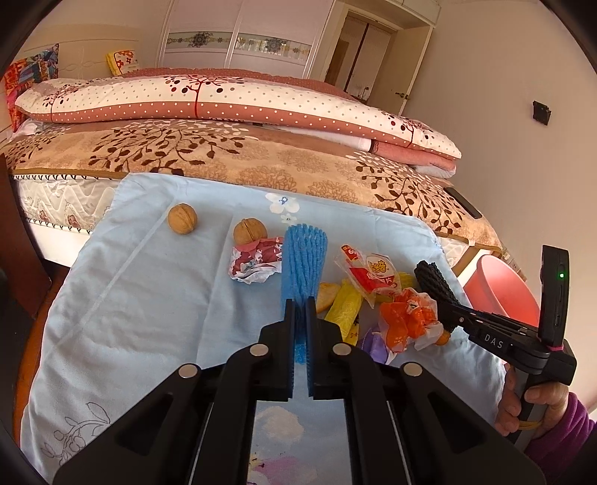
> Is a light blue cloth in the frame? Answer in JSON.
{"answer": true}
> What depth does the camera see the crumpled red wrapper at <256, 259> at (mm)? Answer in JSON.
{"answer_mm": 214}
